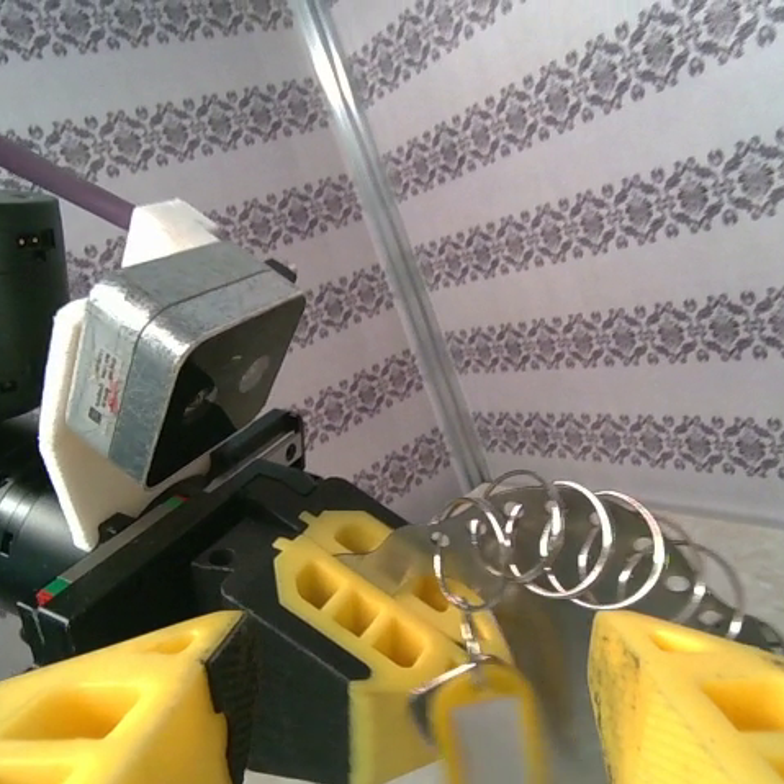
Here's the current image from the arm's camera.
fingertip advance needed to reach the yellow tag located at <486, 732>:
0.026 m
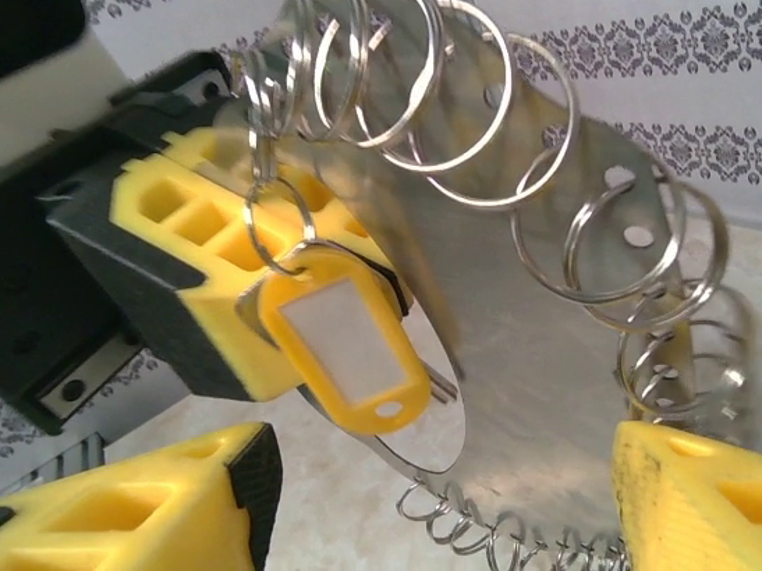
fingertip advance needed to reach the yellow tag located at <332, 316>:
0.017 m
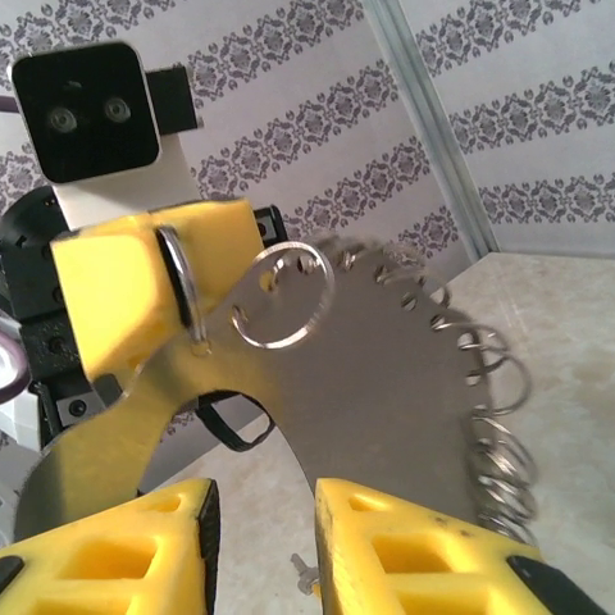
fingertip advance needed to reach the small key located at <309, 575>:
0.243 m
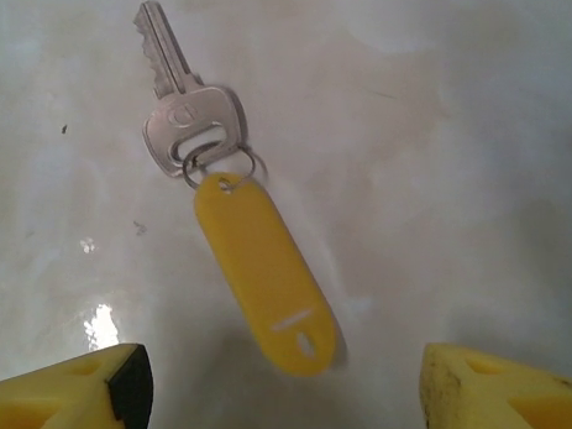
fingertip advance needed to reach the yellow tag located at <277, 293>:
0.017 m
